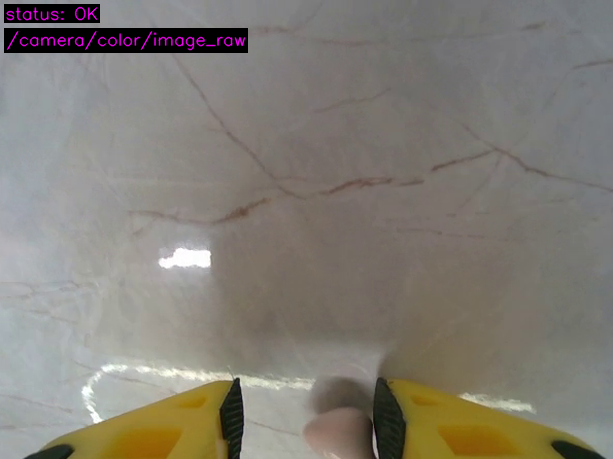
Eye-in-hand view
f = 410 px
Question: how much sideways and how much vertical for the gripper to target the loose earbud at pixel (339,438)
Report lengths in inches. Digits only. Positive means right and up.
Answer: [0.3, -0.2]

